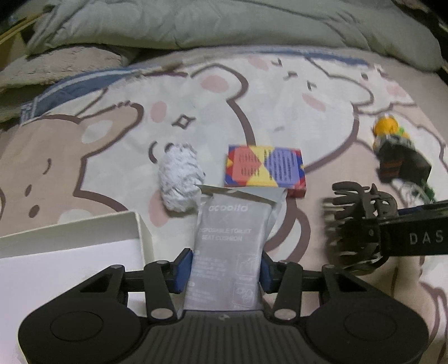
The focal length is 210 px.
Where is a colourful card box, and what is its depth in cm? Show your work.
Pixel: (265, 169)
Edges: (225, 165), (303, 170)
Size in pixels = √((303 − 225)² + (170 − 165)²) = 78 px
True size ≈ 9.0 cm
Distance from the camera = focal length × true size ÷ size in pixels = 210 × 9.0 ÷ 78 = 24.2 cm
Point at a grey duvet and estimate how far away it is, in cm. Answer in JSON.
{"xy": [224, 25], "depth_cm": 39.8}
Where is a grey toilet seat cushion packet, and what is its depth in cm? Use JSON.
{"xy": [230, 246], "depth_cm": 13.7}
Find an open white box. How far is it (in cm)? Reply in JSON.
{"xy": [70, 249], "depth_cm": 19.6}
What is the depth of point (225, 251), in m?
0.136
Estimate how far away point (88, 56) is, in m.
0.330
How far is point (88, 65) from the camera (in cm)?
33.3
